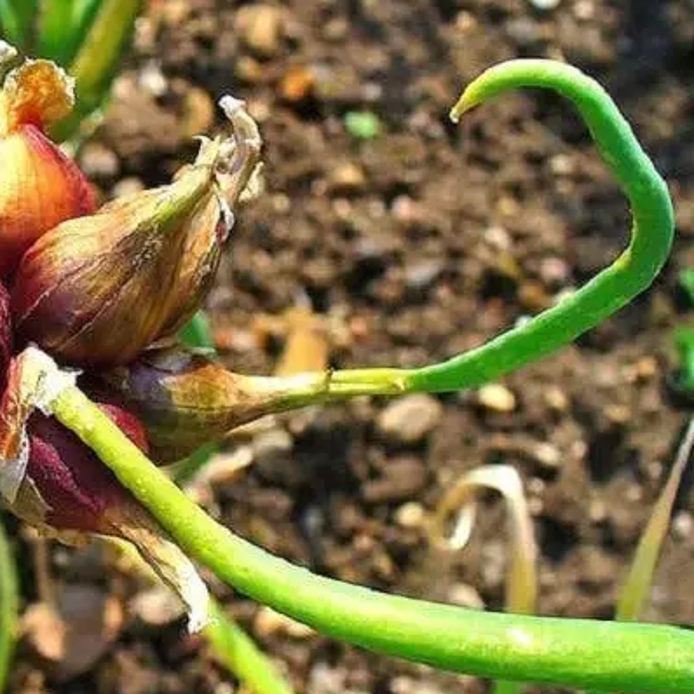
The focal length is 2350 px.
How far back from the lens is the cluster of topset bulbils at (47, 299)?
(1) 25 cm
(2) 50 cm
-> (1) 25 cm
distance camera pixel (513, 351)
(1) 39 cm
(2) 25 cm
-> (2) 25 cm
In this picture, how far from the camera is pixel (239, 163)?
(1) 26 cm
(2) 14 cm
-> (1) 26 cm
So how far away from us is pixel (164, 372) in this picture?
(1) 25 cm
(2) 14 cm
-> (1) 25 cm
